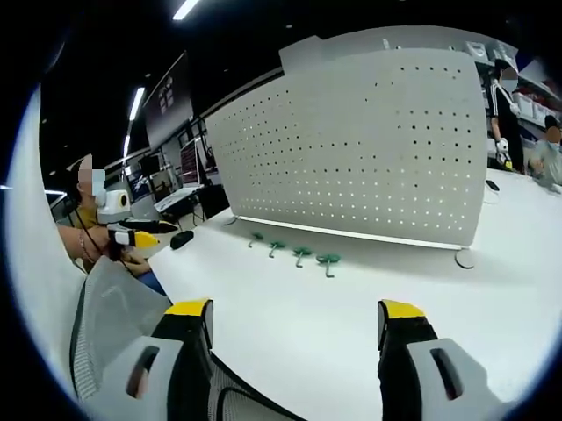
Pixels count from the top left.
The range from the camera to point (328, 353) is 18.4 cm.
The camera is separated from point (312, 243) by 41.9 cm.
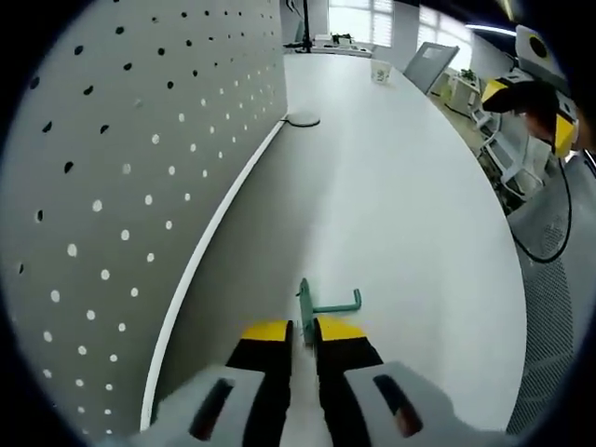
The range from the camera to point (221, 134) is 14.7 cm.
The camera is separated from point (337, 260) by 14.9 cm.
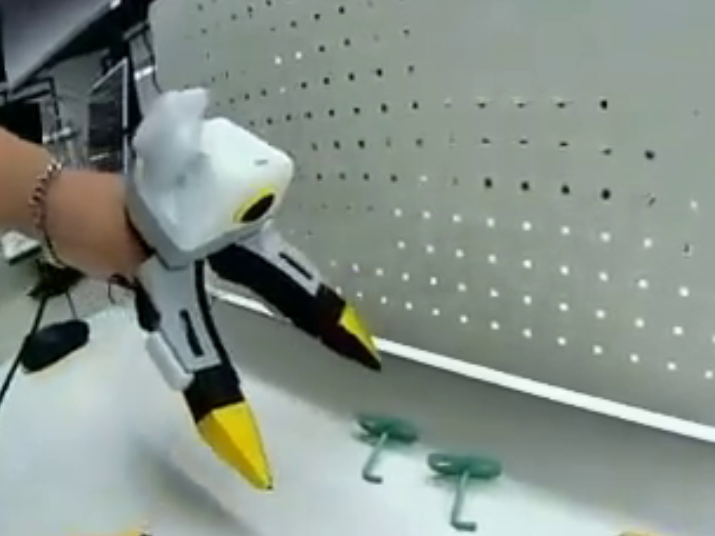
The range from the camera to point (699, 83) is 19.8 cm.
The camera is separated from point (172, 508) by 28.1 cm.
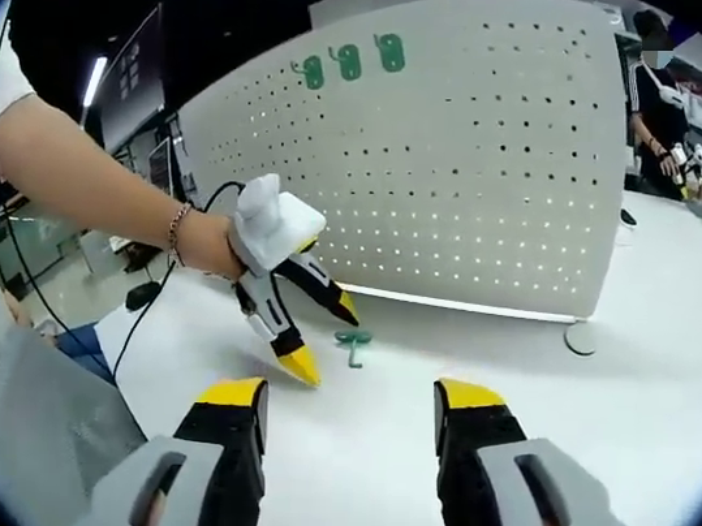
The range from the camera to point (386, 189) is 31.6 cm.
The camera is separated from point (281, 130) by 34.5 cm.
